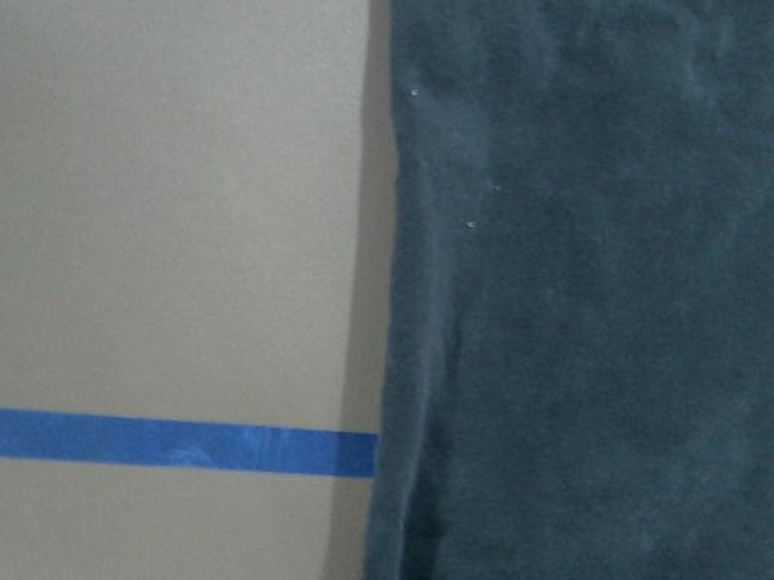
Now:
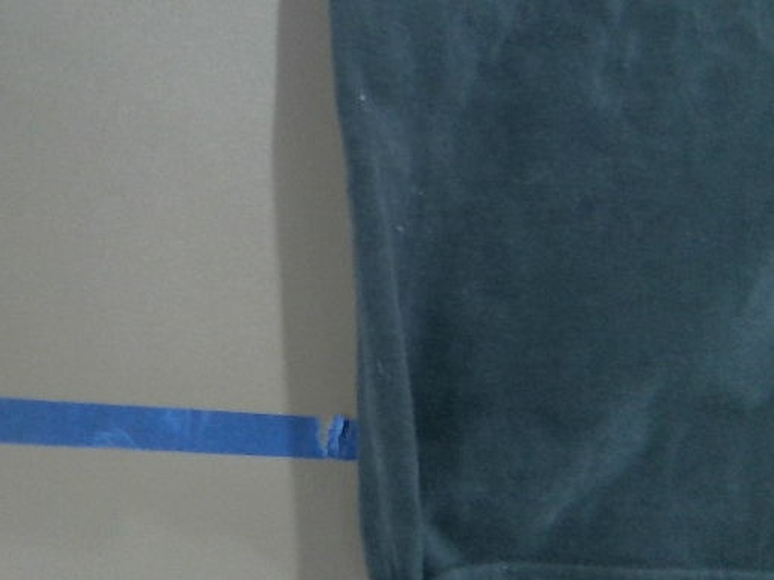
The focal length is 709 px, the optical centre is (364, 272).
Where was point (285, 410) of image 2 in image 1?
[368, 428]
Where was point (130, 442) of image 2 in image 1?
[207, 461]
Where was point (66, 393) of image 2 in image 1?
[141, 409]
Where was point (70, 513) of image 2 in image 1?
[146, 537]
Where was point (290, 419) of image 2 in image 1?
[373, 437]
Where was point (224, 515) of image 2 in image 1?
[306, 539]
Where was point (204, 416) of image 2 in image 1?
[285, 433]
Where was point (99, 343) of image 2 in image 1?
[175, 356]
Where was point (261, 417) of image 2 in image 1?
[344, 435]
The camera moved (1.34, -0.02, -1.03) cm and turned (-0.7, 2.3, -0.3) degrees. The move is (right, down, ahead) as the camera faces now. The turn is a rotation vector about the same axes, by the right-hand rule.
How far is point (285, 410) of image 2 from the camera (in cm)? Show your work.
In image 1: (368, 428)
Lens distortion: small
Without the rotation = (368, 428) rotated by (0.7, -2.3, 0.3) degrees = (339, 419)
Shift in x = 339 - 285 = 54 px
Pixels from centre = 339 - 364 = -25 px
Depth = (focal length * move right - pixels from centre * move ahead) / shift = (709 * 1.34 - (-25) * (-1.03)) / 54 = (950.06 - 25.75) / 54 = 924.31 / 54 = 17.1 cm
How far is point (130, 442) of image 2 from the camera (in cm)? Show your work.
In image 1: (207, 461)
Lens distortion: small
Without the rotation = (207, 461) rotated by (0.7, -2.3, 0.3) degrees = (176, 453)
Shift in x = 176 - 130 = 46 px
Pixels from centre = 176 - 364 = -188 px
Depth = (focal length * move right - pixels from centre * move ahead) / shift = (709 * 1.34 - (-188) * (-1.03)) / 46 = (950.06 - 193.64) / 46 = 756.42 / 46 = 16.4 cm
